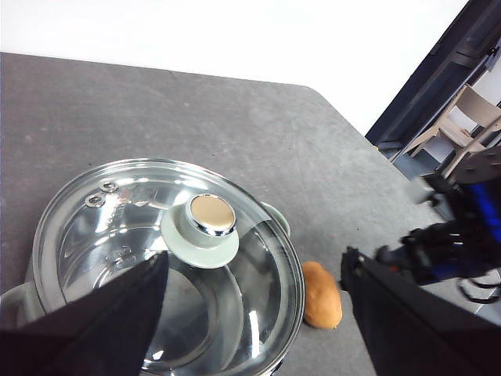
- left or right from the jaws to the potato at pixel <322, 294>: right
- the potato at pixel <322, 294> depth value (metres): 0.479
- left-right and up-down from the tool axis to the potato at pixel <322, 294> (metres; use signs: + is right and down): (0.088, 0.230)
